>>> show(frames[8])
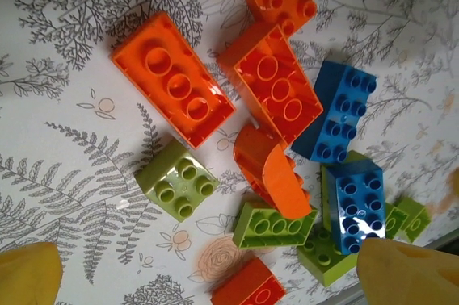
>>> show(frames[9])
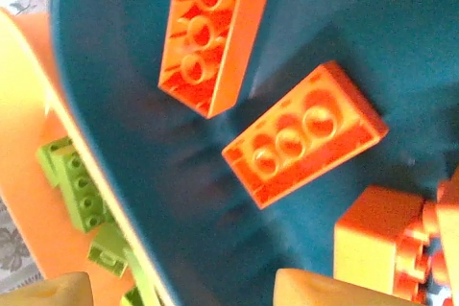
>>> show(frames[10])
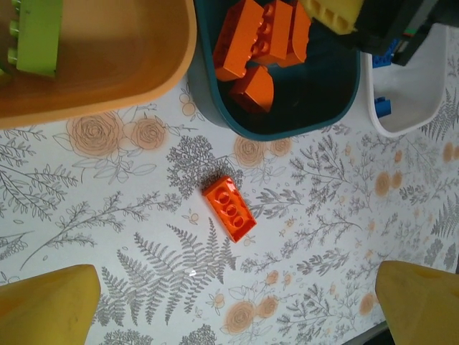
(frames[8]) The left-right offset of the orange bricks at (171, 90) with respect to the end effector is 0.018 metres left.
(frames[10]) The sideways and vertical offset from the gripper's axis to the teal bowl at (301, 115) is 0.066 metres right and 0.002 metres up.
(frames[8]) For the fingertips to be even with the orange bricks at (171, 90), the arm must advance 0.082 metres.
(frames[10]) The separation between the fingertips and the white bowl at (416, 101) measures 0.396 metres.
